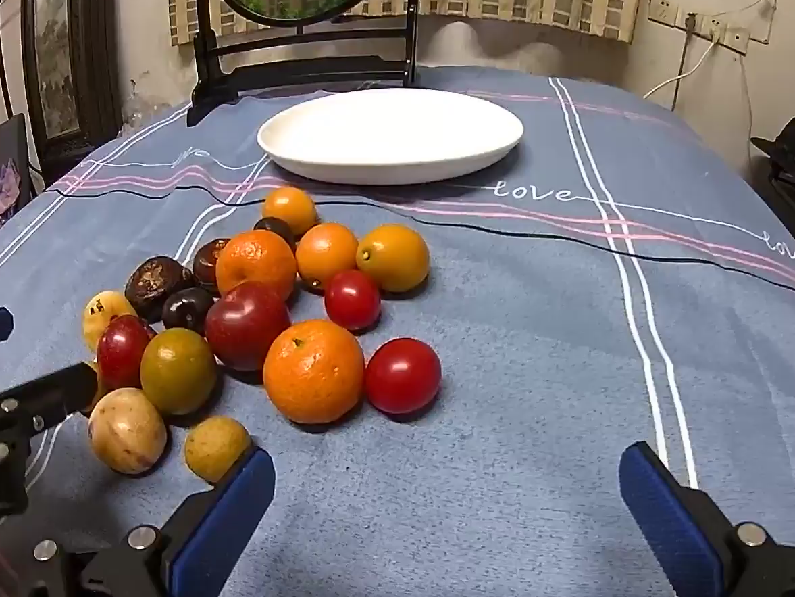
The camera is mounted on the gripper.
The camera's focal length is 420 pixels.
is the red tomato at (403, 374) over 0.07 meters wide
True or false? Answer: false
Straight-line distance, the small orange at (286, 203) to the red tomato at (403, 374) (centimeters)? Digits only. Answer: 16.5
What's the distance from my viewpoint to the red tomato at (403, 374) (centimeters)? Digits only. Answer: 16.2
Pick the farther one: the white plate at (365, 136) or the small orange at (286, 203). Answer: white plate
